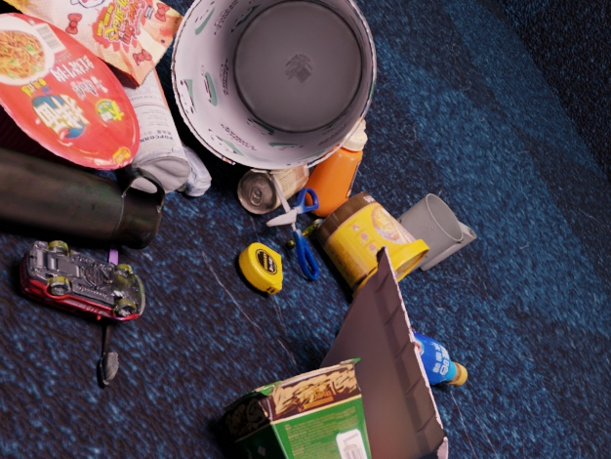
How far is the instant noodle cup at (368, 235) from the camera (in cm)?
119.3
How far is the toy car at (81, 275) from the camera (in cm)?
80.2
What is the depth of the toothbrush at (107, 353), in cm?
84.1
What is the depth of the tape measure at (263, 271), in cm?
104.6
